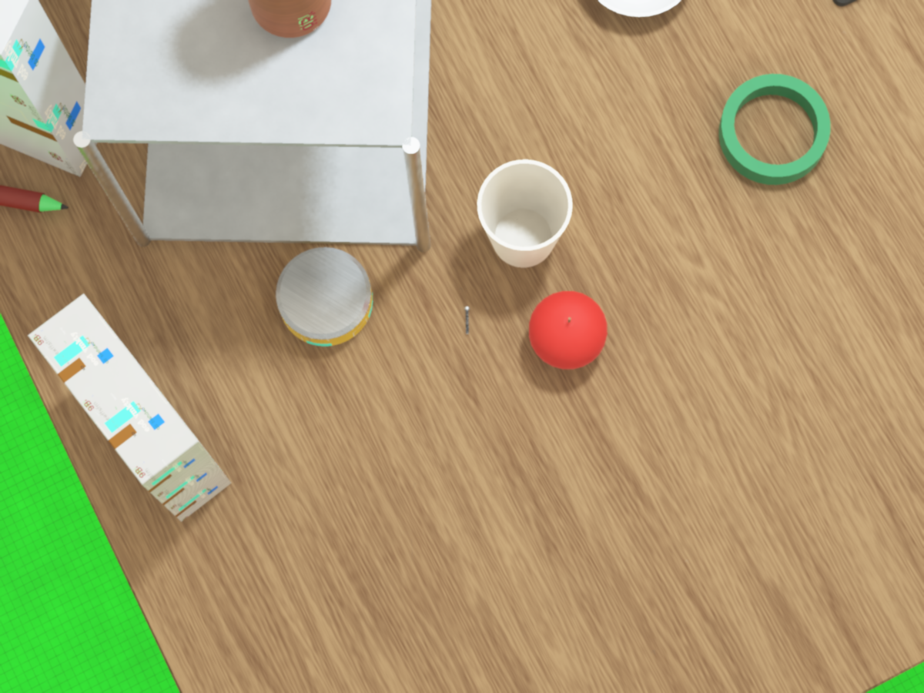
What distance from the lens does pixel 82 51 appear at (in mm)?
1875

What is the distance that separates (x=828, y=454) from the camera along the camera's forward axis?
177.7cm

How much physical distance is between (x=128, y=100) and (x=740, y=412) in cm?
60.9

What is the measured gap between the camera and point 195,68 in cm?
157.2

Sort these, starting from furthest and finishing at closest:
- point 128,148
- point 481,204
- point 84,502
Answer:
1. point 84,502
2. point 128,148
3. point 481,204

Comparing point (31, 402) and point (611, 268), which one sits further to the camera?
point (31, 402)

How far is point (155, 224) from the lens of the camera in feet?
5.999

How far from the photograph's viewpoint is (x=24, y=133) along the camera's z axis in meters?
1.774

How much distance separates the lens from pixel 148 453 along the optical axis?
1.580 meters

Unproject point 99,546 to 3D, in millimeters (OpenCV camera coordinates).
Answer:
(-431, 238, 2383)

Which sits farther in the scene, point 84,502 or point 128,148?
point 84,502

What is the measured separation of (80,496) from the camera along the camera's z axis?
94.38 inches

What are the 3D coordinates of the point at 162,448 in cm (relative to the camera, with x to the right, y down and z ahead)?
(-23.6, 8.1, 158.0)

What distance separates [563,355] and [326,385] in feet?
0.716

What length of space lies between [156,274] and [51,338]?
236 mm

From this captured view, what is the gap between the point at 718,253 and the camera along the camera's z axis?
182.1 centimetres

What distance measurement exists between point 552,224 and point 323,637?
1.387 feet
